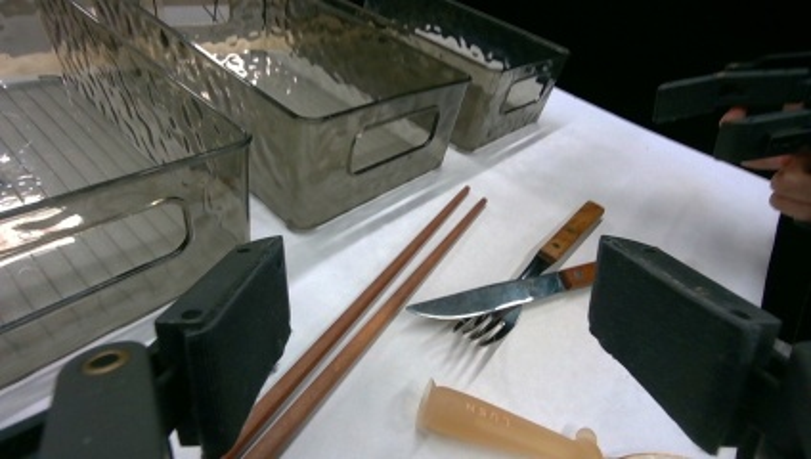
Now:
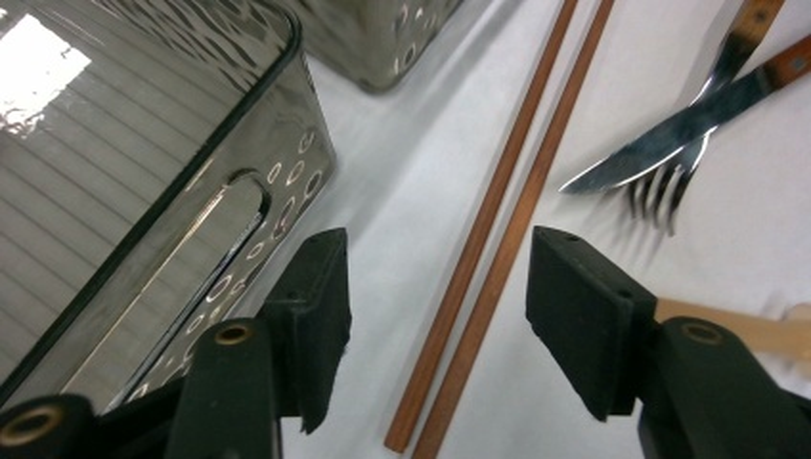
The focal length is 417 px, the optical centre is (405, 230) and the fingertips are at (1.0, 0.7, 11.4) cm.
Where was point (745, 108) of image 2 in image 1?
[548, 294]
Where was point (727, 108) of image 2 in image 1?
[535, 290]
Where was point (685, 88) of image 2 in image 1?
[511, 277]
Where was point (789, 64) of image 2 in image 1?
[573, 273]
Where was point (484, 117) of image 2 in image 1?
[368, 263]
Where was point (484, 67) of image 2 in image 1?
[376, 236]
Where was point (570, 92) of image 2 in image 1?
[431, 260]
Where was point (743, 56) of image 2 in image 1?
[546, 264]
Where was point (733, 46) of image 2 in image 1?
[540, 258]
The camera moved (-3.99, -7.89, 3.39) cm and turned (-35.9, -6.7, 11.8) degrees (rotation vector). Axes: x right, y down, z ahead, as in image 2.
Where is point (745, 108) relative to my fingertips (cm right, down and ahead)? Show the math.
Match in image 1: (548, 294)
Lens distortion: small
With the camera's turn undone = (548, 294) rotated by (35.9, 6.7, -11.8) degrees = (613, -32)
Disparity in y = -32 − 108 = -140 px
Pixels from centre = -32 − 230 = -262 px
Depth = (focal length × move down − pixels from centre × move ahead) ÷ disparity = (417 × (-7.89) − (-262) × 3.39) ÷ (-140) = (-3290.13 − (-888.18)) ÷ (-140) = -2401.95 ÷ (-140) = 17.2 cm
Right of the camera ≈ 14.2 cm
Down from the camera ≈ -5.1 cm
From the fingertips = (right, down, depth) − fingertips = (14.2, -5.1, 17.2) − (1.0, 0.7, 11.4) = (13.2, -5.8, 5.8) cm
Would the fingertips close on that exact spot? no
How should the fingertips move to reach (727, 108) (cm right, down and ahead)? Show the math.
Match in image 1: (535, 290)
Lens distortion: small
With the camera's turn undone = (535, 290) rotated by (35.9, 6.7, -11.8) degrees = (596, -34)
Disparity in y = -34 − 108 = -142 px
Pixels from centre = -34 − 230 = -264 px
Depth = (focal length × move down − pixels from centre × move ahead) ÷ disparity = (417 × (-7.89) − (-264) × 3.39) ÷ (-142) = (-3290.13 − (-894.96)) ÷ (-142) = -2395.17 ÷ (-142) = 16.9 cm
Right of the camera ≈ 13.2 cm
Down from the camera ≈ -5.0 cm
From the fingertips = (right, down, depth) − fingertips = (13.2, -5.0, 16.9) − (1.0, 0.7, 11.4) = (12.2, -5.7, 5.5) cm
Would the fingertips close on that exact spot? no
